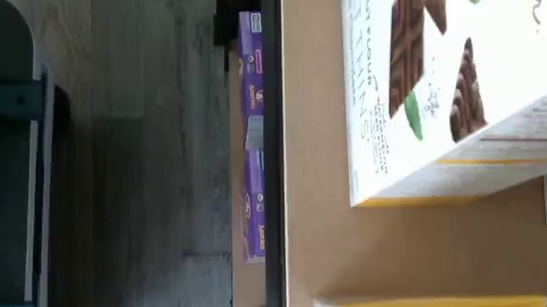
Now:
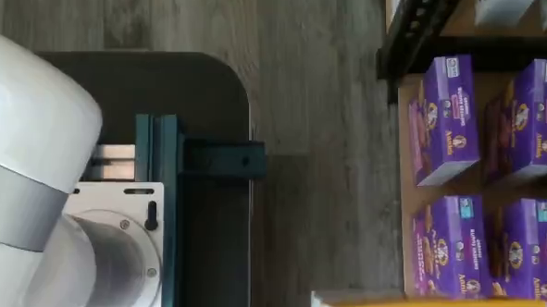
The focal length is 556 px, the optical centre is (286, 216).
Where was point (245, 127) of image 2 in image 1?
[30, 67]
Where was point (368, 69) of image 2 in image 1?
[206, 35]
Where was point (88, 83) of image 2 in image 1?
out of view
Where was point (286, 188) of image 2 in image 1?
[118, 152]
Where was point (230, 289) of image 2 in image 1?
[6, 237]
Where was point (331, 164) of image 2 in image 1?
[166, 128]
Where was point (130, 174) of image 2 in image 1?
out of view
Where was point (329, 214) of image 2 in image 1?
[163, 179]
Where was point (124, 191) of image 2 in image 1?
out of view
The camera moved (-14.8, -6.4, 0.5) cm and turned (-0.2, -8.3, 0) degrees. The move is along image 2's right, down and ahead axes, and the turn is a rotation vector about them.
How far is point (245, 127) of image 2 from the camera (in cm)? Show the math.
Match in image 1: (30, 67)
Lens distortion: small
With the camera's turn undone = (30, 67) rotated by (0.2, 8.3, 0) degrees = (122, 73)
Disparity in x = 122 - 245 = -123 px
Pixels from centre = 122 - 286 = -164 px
Depth = (focal length × move right - pixels from centre × move ahead) / disparity = (556 × (-14.8) - (-164) × 0.5) / (-123) = (-8228.8 - (-82)) / (-123) = -8146.8 / (-123) = 66.2 cm
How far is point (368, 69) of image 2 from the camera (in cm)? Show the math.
Match in image 1: (206, 35)
Lens distortion: small
With the camera's turn undone = (206, 35) rotated by (0.2, 8.3, 0) degrees = (287, 35)
Disparity in x = 287 - 368 = -81 px
Pixels from centre = 287 - 286 = 1 px
Depth = (focal length × move right - pixels from centre × move ahead) / disparity = (556 × (-14.8) - 1 × 0.5) / (-81) = (-8228.8 - 0.5) / (-81) = -8229.3 / (-81) = 101.6 cm
